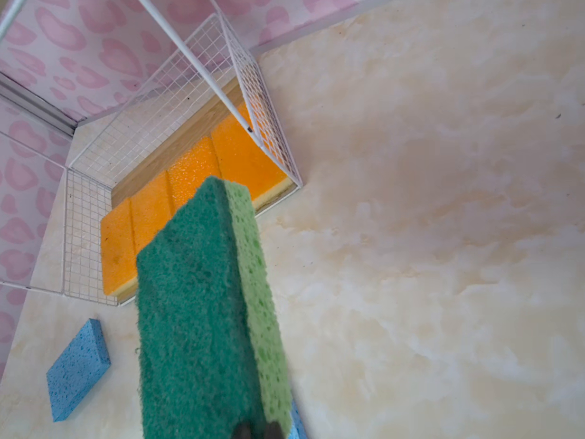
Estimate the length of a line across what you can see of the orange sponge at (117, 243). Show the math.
True size ~ 12.1 cm
Edge pixels: (115, 207), (120, 294)
Size in the image = sqrt((120 - 115)**2 + (294 - 207)**2) = 87 px
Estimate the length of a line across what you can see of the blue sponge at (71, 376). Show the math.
True size ~ 12.5 cm
Edge pixels: (50, 404), (103, 337)
Size in the image = sqrt((103 - 50)**2 + (404 - 337)**2) = 85 px
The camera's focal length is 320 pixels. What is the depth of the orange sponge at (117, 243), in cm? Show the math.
Distance from the camera = focal length * true size / size in the image = 320 * 12.1 / 87 = 44.5 cm
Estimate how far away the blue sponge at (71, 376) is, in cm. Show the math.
Distance from the camera = focal length * true size / size in the image = 320 * 12.5 / 85 = 47.1 cm
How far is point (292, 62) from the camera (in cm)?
38.6
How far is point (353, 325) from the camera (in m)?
0.27
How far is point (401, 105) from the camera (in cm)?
29.6
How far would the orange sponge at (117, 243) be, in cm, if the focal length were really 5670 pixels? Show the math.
Distance from the camera = focal length * true size / size in the image = 5670 * 12.1 / 87 = 788.6 cm
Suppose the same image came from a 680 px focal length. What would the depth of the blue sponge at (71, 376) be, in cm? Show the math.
Distance from the camera = focal length * true size / size in the image = 680 * 12.5 / 85 = 100.0 cm
